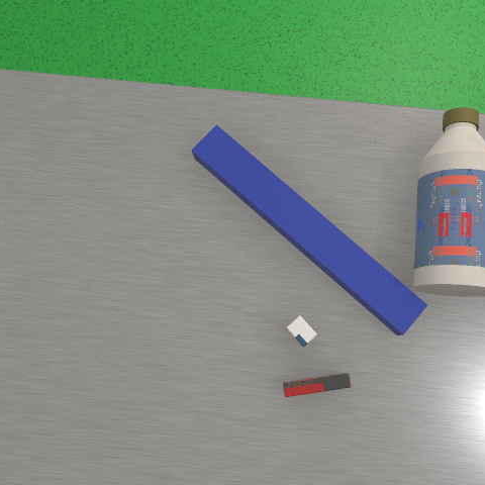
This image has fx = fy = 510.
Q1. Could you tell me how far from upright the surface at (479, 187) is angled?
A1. 83 degrees.

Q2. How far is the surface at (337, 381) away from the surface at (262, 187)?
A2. 0.176 m.

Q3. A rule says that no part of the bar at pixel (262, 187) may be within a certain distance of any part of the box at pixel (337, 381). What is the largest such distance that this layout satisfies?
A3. 0.054 m.

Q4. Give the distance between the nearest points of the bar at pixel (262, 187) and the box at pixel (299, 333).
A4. 0.048 m.

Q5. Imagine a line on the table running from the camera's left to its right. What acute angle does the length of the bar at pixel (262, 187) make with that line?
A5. 42 degrees.

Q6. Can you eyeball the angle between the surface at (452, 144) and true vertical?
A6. 44 degrees.

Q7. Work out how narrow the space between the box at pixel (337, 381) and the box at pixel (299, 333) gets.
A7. 0.026 m.

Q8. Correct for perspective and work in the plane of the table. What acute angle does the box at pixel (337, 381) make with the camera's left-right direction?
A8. 8 degrees.

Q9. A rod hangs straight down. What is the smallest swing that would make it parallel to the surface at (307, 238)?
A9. 90 degrees.

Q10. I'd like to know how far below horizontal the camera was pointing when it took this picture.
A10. 78 degrees.

